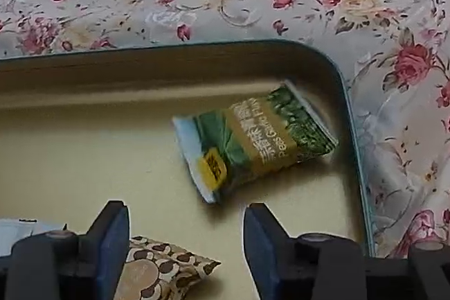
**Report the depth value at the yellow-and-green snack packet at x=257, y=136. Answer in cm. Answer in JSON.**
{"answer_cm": 25.6}

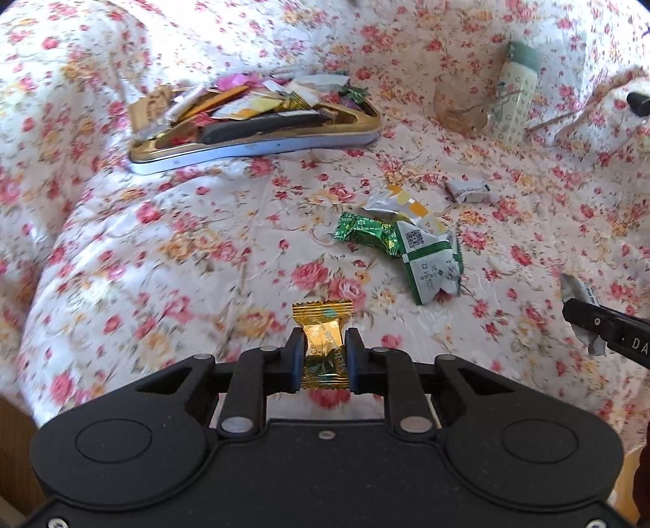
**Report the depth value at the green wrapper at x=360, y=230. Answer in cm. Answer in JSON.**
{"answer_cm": 24.5}

